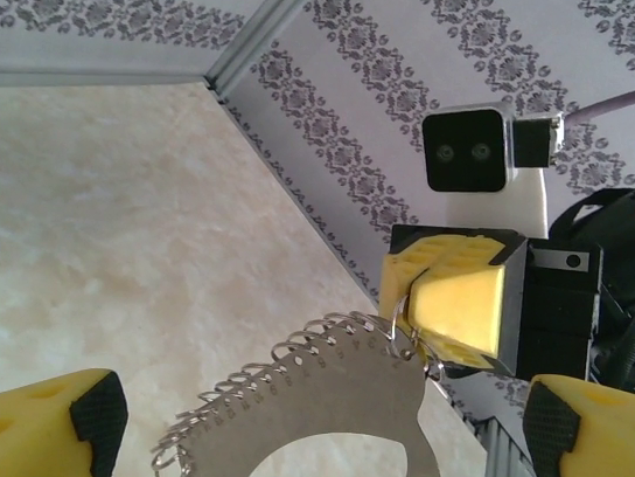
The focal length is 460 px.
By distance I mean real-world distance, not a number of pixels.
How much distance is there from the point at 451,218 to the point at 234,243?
34.4 centimetres

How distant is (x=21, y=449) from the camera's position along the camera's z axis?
65mm

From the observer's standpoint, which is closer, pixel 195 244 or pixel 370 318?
pixel 370 318

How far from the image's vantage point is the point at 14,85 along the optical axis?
0.442 meters

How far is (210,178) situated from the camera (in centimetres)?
58.1

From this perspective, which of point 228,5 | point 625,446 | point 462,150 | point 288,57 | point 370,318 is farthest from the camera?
point 288,57

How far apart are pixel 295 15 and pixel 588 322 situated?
0.643m

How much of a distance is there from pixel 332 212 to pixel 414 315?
0.617 metres

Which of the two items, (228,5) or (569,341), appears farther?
(228,5)

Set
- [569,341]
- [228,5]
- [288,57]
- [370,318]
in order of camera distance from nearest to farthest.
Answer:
[370,318]
[569,341]
[228,5]
[288,57]

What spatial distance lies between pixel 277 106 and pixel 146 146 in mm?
288

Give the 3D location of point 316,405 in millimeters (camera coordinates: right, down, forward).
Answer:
(0, 67, 187)

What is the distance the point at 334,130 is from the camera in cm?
73.0

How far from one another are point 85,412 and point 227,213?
1.615 feet

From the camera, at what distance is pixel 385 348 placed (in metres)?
0.169

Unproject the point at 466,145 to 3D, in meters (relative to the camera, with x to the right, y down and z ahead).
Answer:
(0.074, -0.046, 0.225)

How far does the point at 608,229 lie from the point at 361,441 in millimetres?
355

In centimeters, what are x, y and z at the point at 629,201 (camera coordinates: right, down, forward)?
(18.4, -2.2, 26.6)

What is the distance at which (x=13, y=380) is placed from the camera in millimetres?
307

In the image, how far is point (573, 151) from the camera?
1.975ft

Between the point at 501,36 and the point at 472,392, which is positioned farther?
the point at 472,392

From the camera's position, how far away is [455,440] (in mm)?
644

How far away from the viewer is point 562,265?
0.703 ft
